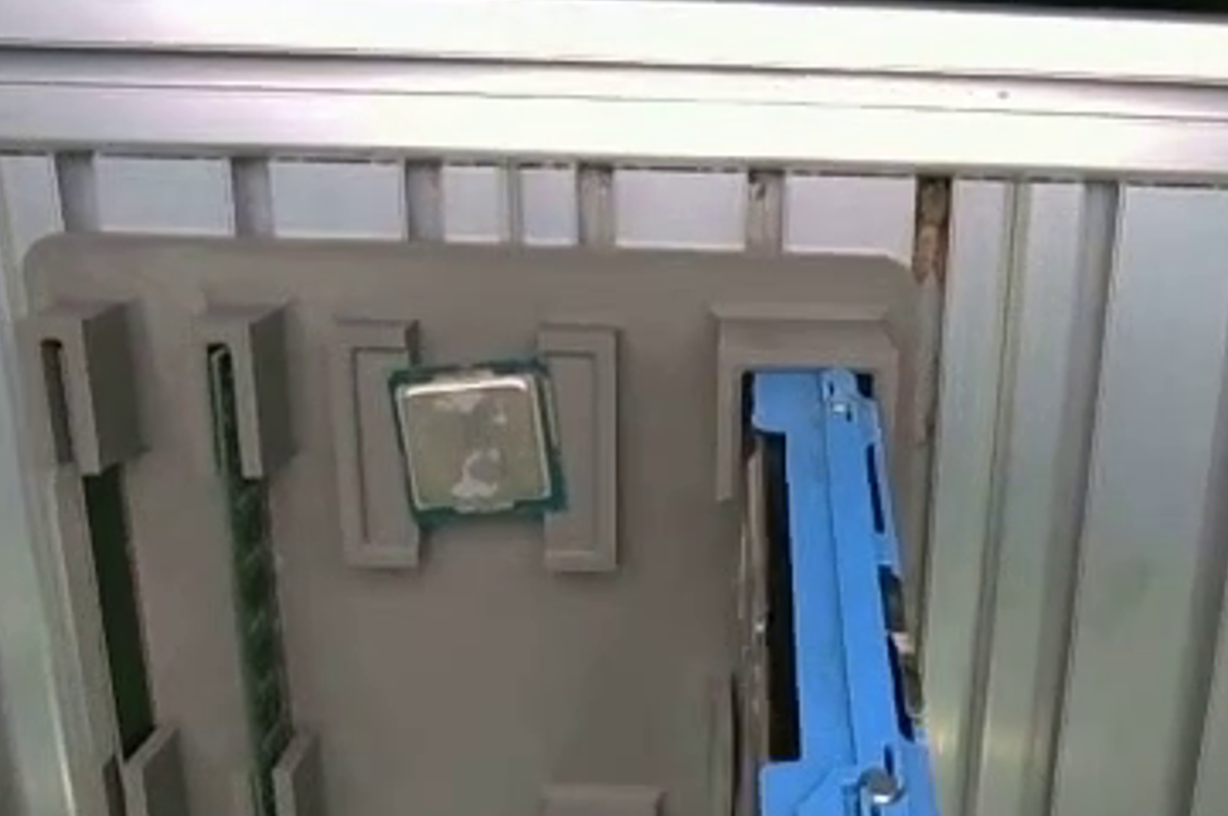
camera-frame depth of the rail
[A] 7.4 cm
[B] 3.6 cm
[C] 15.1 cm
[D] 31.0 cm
[D]

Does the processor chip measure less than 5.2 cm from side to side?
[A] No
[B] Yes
[B]

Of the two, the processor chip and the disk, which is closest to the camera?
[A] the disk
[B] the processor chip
[A]

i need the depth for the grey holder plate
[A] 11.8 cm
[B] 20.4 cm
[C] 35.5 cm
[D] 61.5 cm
[C]

